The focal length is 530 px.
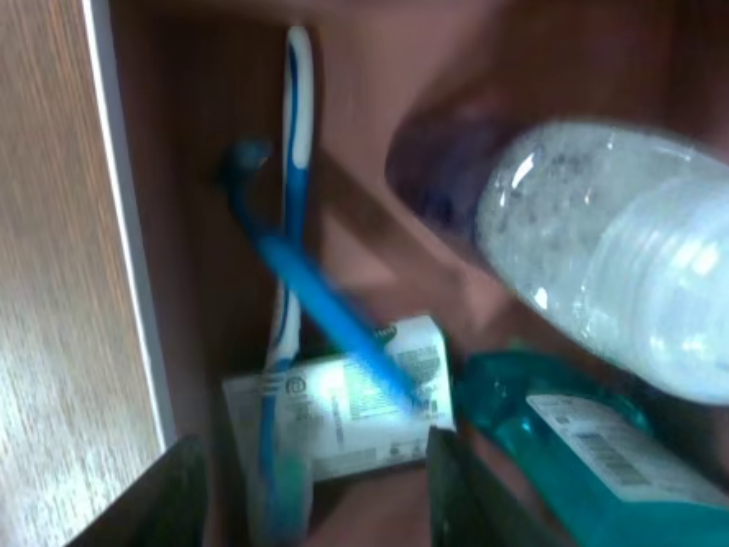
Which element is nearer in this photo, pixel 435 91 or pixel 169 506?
pixel 169 506

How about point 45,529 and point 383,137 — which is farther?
point 45,529

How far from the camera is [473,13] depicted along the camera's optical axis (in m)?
0.202

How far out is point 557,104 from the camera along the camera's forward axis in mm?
217

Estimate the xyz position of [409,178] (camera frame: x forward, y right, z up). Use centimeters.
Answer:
(19.3, 1.6, 3.4)

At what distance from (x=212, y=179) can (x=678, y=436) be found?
0.217 m

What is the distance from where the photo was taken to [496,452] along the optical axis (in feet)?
0.815

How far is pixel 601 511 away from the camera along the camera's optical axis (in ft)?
0.508

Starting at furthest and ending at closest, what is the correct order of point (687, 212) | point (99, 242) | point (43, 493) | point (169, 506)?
point (43, 493)
point (99, 242)
point (687, 212)
point (169, 506)

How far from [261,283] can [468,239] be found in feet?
0.335

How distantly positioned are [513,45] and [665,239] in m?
0.131

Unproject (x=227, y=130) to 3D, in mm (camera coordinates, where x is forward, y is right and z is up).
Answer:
(195, -52, 54)

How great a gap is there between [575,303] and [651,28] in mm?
156

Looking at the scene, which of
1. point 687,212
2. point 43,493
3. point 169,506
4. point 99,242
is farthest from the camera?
point 43,493

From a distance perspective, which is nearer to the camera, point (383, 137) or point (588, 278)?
point (588, 278)

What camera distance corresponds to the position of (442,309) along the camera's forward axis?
0.233m

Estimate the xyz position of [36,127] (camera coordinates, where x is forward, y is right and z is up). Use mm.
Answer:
(182, -120, 54)

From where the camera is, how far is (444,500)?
0.276 ft

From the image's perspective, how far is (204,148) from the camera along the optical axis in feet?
0.641

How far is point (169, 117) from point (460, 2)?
11.5 cm

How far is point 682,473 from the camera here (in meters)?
0.168

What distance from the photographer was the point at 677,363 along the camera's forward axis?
0.107m

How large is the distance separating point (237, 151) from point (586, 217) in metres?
0.130
